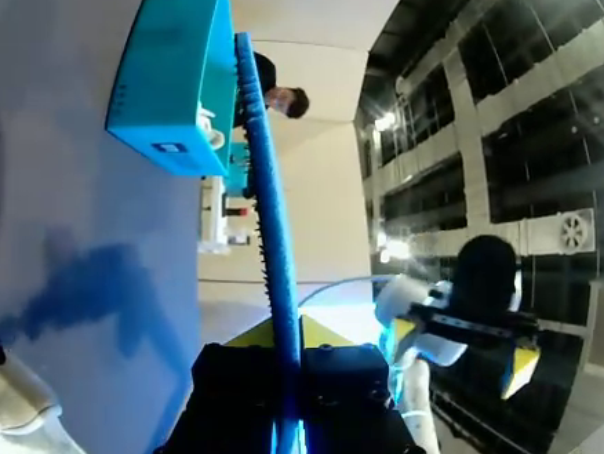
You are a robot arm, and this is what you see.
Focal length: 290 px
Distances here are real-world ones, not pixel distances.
pixel 513,124 ↔ pixel 206,24 distance: 4.41 m
pixel 388,0 depth: 1.60 m
closer to viewer pixel 206,24 vs pixel 513,124: pixel 206,24
pixel 407,102 rearward offset from pixel 218,247: 3.47 m
camera proximity pixel 517,193 vs pixel 408,15: pixel 517,193
distance between pixel 218,247 and pixel 408,15: 5.37 m
